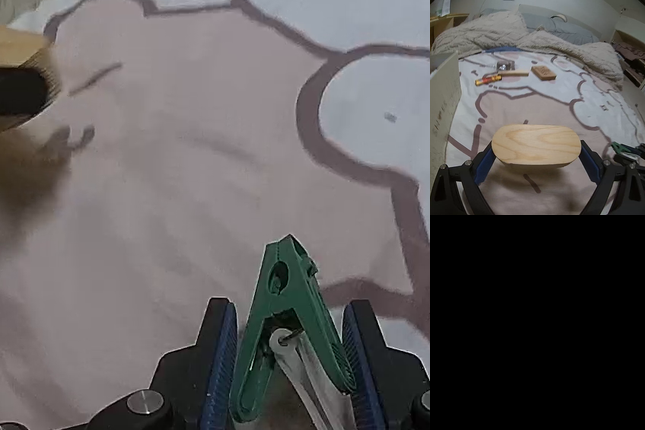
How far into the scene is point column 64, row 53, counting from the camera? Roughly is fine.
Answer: Approximately 30 cm.
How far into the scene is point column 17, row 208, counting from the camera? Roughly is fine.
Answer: Approximately 21 cm.
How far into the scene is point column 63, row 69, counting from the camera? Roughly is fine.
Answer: Approximately 28 cm.
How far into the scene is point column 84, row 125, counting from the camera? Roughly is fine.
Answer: Approximately 24 cm.
